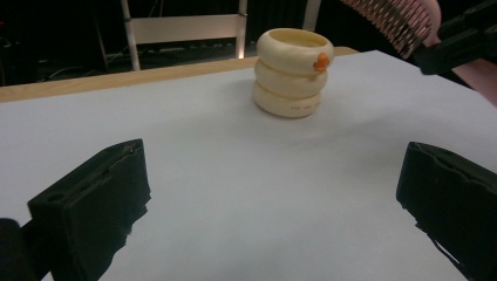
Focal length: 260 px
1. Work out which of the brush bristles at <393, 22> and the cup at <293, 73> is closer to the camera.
the brush bristles
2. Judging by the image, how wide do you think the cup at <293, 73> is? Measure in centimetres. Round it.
approx. 10 cm
